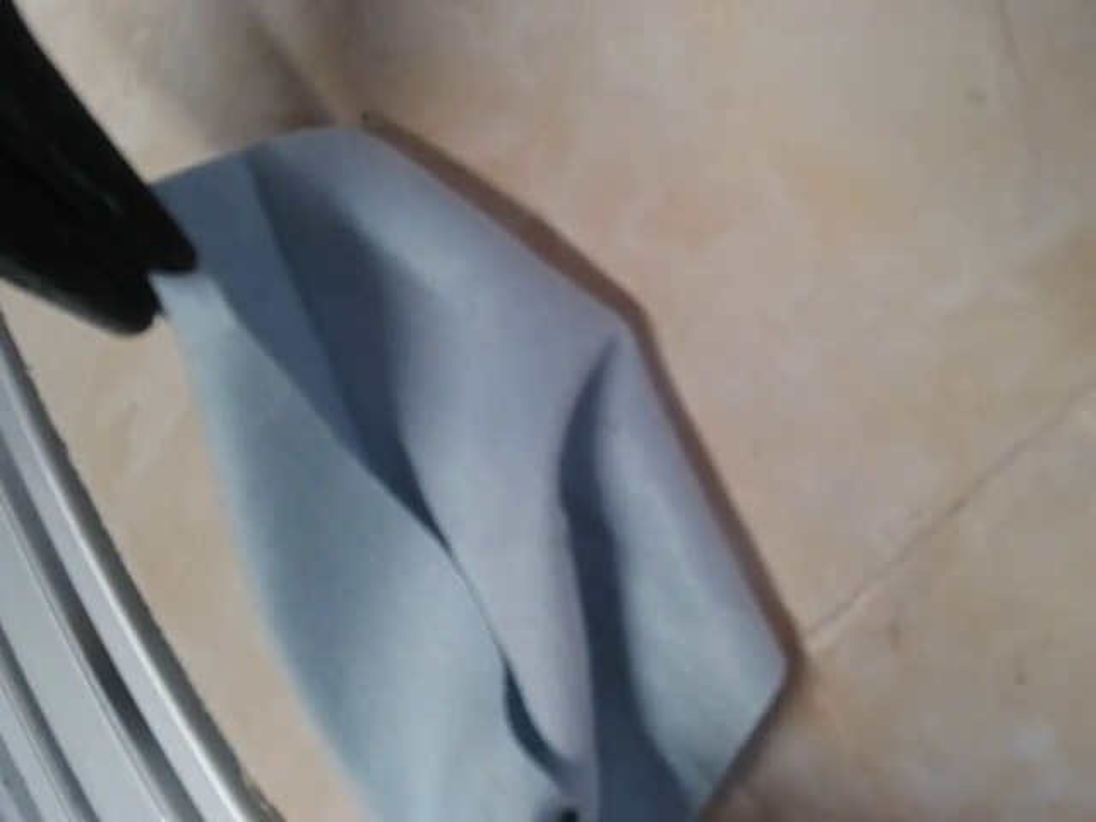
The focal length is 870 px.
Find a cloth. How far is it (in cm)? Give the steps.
Position in the image: (504, 595)
Edges: (252, 580), (654, 393)
Span in pixels = sqrt((654 - 252)^2 + (580 - 393)^2) = 443 px
Actual span ≈ 5.7 cm
Distance from the camera = focal length * actual span / span in pixels = 870 * 5.7 / 443 = 11.2 cm
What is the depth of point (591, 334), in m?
0.105
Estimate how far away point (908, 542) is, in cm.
9.6
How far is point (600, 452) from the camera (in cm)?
10.6
